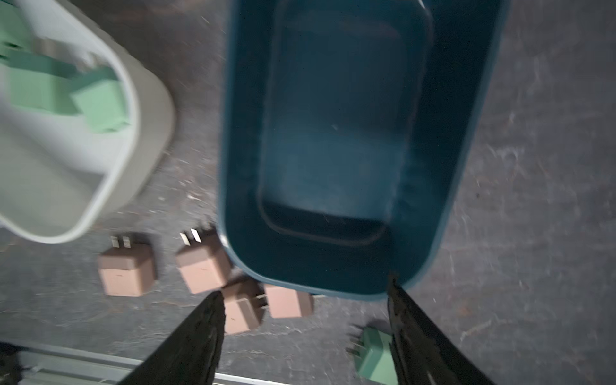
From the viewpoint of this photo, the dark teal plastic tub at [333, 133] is 0.209 m away.
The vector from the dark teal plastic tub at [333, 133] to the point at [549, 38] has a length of 0.199 m.
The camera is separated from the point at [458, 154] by 0.148 m.
